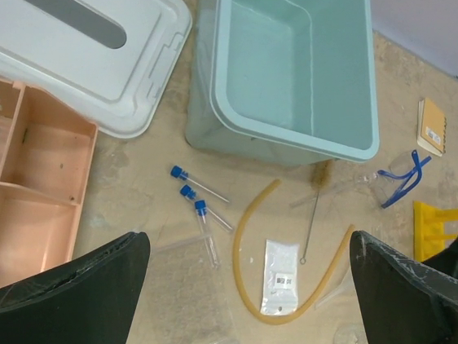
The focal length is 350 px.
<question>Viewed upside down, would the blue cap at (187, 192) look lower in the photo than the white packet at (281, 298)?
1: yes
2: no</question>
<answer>1</answer>
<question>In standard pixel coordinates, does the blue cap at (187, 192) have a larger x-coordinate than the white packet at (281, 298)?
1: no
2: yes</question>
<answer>1</answer>
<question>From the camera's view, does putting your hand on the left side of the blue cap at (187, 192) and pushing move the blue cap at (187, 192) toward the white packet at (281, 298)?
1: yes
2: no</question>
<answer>1</answer>
